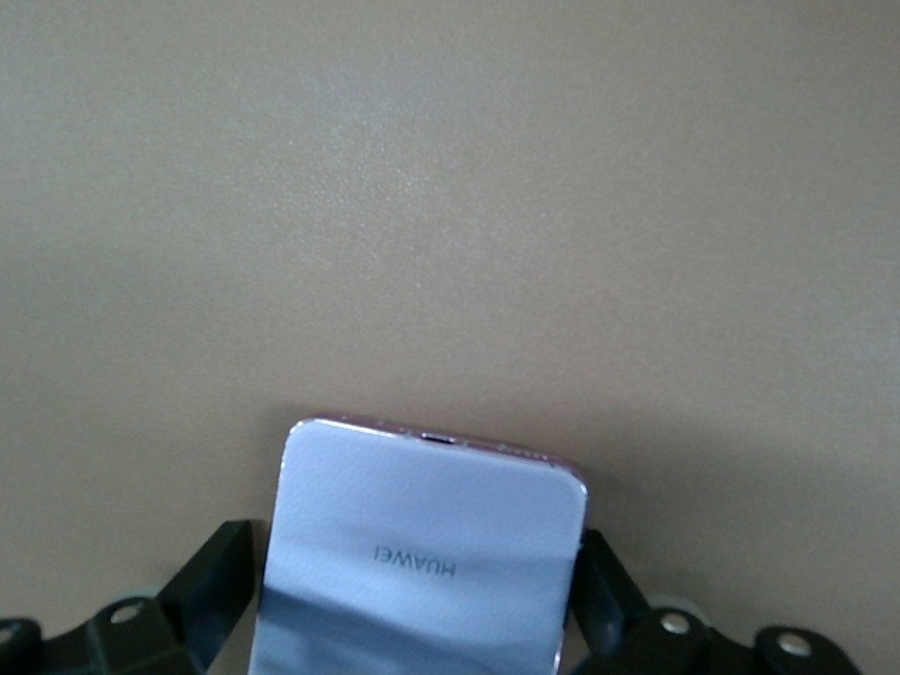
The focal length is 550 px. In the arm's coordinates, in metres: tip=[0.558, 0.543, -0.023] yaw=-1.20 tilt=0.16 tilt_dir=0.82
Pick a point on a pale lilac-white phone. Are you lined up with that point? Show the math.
Pale lilac-white phone: at (423, 547)
Spot straight below the gripper: (417, 537)
Gap right in the picture ≈ 0.006 m
Gap up in the picture ≈ 0.010 m
Picture right, in the arm's axes = (cos(yaw), sin(yaw)) = (cos(-1.20), sin(-1.20)) = (0.362, -0.932)
Picture up, in the arm's axes = (-sin(yaw), cos(yaw)) = (0.932, 0.362)
Move = gap right · picture right + gap up · picture up = 0.006 · (0.362, -0.932) + 0.010 · (0.932, 0.362) = (0.011, -0.002) m
Goal = tip + move = (0.558, 0.543) + (0.011, -0.002) = (0.569, 0.541) m
Distance to move = √(0.011² + (-0.002)²) = 0.011 m
Lined up (within 0.02 m)? 0.011 < 0.02, so yes
